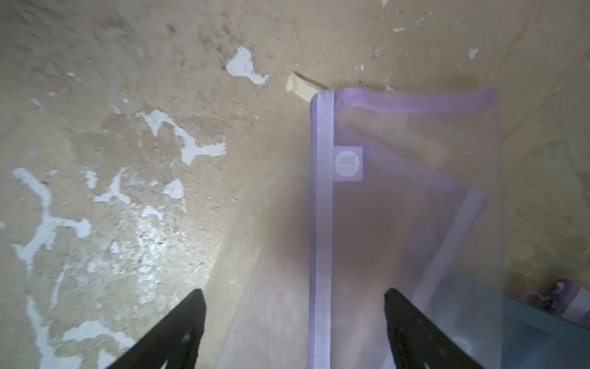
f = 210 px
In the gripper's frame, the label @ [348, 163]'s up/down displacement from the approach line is 3.4 cm up.
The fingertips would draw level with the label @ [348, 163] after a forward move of 7.5 cm.
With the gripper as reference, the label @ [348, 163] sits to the right.
